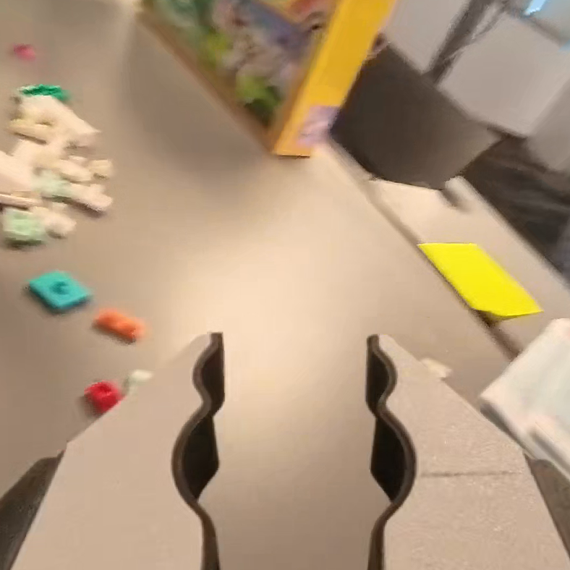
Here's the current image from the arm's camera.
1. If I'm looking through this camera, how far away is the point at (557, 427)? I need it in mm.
305 mm.
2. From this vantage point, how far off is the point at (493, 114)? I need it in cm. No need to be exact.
The camera is 494 cm from the point at (493, 114).
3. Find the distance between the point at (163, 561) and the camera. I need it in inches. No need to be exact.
The depth is 3 in.
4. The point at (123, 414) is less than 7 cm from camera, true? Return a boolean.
False
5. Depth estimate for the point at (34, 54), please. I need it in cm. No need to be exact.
Looks like 38 cm.
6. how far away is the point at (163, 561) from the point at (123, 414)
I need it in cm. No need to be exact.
Estimated: 4 cm.
